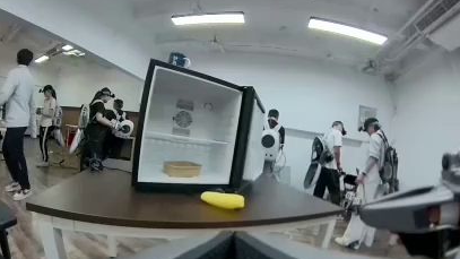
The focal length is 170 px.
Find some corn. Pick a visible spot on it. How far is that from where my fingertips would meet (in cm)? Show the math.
Where the fingertips would meet: pixel (239, 225), depth ≈ 11.0 cm
Corn: pixel (225, 198), depth ≈ 60.2 cm
Ahead = object depth - fingertip depth = 60.2 - 11.0 = 49.2 cm
Right of the fingertips ≈ -1.8 cm
Down from the fingertips ≈ 13.4 cm
Total distance = √(ahead² + right² + down²) = √(49.2² + (-1.8)² + 13.4²) = 51.0 cm
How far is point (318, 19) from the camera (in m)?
1.959
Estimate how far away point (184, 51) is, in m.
4.094
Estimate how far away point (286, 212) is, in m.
0.636
